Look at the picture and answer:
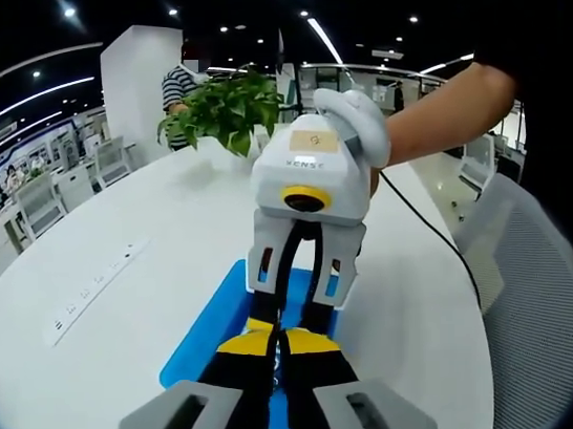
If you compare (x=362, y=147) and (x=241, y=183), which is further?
(x=241, y=183)

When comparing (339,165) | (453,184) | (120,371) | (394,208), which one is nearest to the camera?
(339,165)

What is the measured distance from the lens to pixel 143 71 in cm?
209.0

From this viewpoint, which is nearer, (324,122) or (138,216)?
(324,122)

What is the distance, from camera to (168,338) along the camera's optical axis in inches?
8.06

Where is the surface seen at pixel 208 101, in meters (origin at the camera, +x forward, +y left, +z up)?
(0.556, 0.221, 0.333)

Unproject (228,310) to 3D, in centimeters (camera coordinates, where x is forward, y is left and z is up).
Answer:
(21.9, 6.3, -10.4)

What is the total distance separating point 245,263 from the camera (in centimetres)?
25.0

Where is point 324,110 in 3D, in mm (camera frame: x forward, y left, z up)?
(124, -24, 64)

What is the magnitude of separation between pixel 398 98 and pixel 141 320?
6573mm

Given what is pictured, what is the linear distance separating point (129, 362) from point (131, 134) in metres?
3.196

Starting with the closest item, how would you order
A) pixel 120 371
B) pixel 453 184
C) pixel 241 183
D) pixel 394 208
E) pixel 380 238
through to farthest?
pixel 120 371 < pixel 380 238 < pixel 394 208 < pixel 241 183 < pixel 453 184

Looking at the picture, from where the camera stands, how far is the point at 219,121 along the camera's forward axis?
0.559 m

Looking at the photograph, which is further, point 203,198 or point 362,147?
point 203,198

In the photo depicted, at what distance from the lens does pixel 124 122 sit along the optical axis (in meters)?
2.303

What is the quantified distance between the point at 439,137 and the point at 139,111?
3197 millimetres

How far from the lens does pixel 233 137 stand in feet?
1.949

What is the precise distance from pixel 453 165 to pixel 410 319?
475.0 cm

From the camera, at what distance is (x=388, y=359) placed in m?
0.177

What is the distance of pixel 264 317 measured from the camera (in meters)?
0.150

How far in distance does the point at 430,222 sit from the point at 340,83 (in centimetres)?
628.8

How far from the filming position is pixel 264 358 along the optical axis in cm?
7.4

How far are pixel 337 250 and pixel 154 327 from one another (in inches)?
9.38
